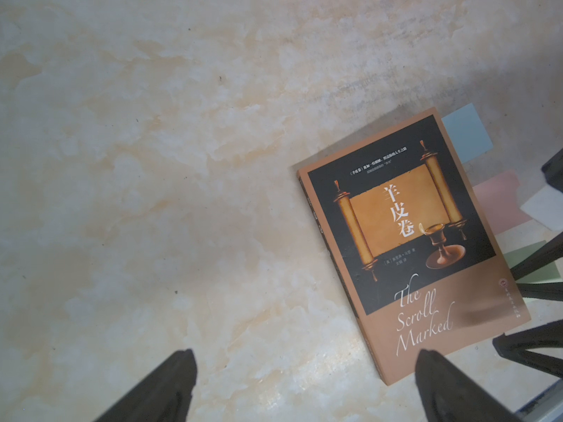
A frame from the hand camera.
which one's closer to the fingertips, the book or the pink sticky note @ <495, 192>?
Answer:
The book.
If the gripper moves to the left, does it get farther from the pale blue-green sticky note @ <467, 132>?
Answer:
Yes.
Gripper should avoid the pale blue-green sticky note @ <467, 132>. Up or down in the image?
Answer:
Down.
